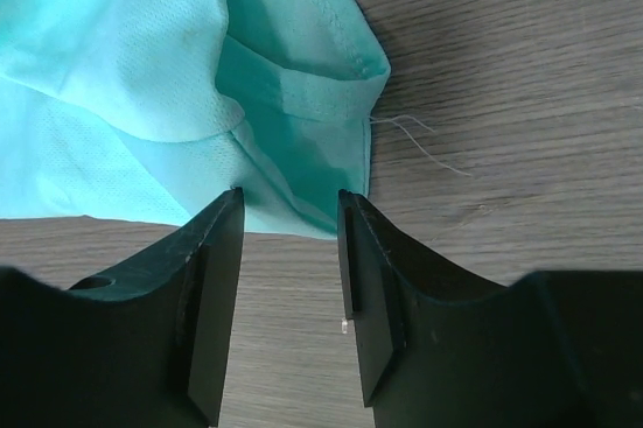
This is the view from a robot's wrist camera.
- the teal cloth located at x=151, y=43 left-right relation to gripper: Left.
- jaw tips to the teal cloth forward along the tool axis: 4.5 centimeters.
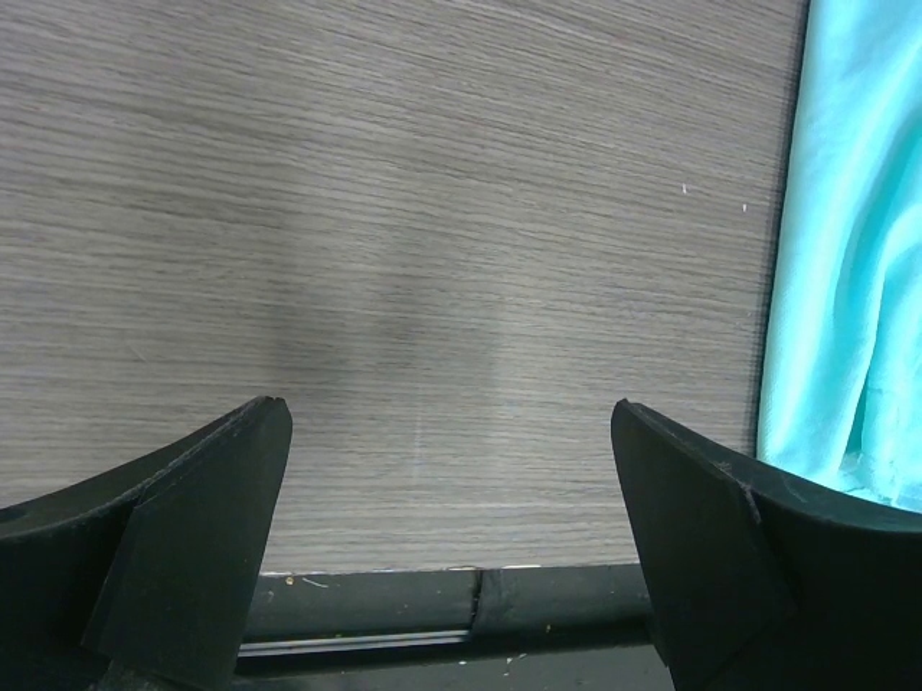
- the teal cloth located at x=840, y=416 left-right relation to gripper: Right.
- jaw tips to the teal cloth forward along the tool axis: 6.5 centimeters.
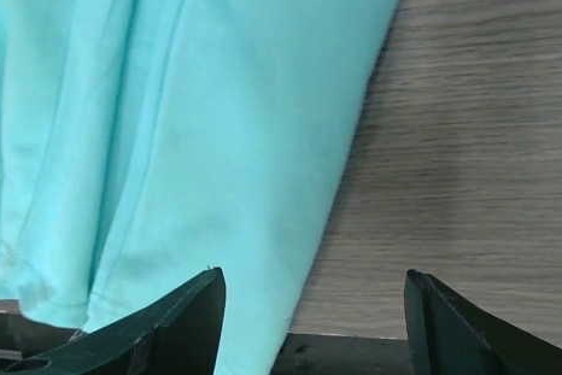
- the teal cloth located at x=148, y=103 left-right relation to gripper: Left.
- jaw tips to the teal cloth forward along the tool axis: 8.8 centimeters.
